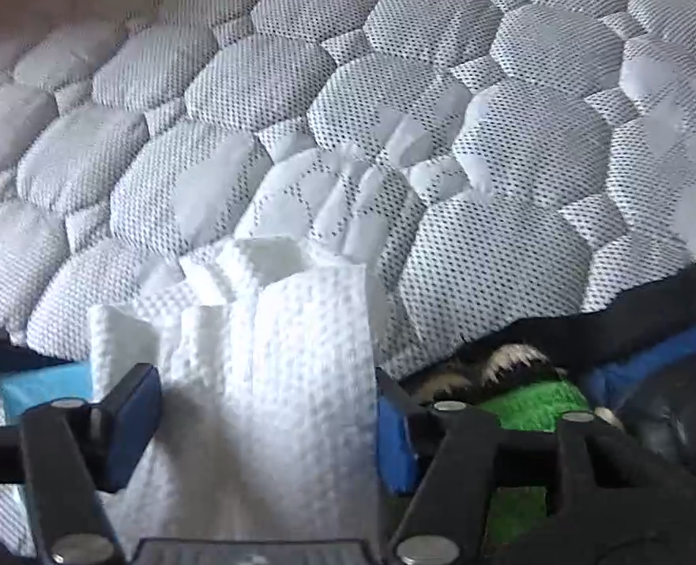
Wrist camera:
Query: How far away does the point at [622, 129] sit from the point where this was shot? I need it in cm.
Result: About 24.9 cm.
Query: From this vantage point, how far off is the bed at [411, 63]? I need it in cm.
Result: The bed at [411, 63] sits about 28.3 cm away.
Query: Give an estimate of the distance between the point at [475, 73] and the bed at [411, 63]. I need it in cm.
Result: I get 3.3 cm.
Query: I'd like the distance from the camera to the point at [413, 28]. I need it in cm.
Result: I'd estimate 29.5 cm.
Query: how far away is the point at [620, 139] from the camera in this shot
I need it in cm.
Result: I'd say 24.6 cm.
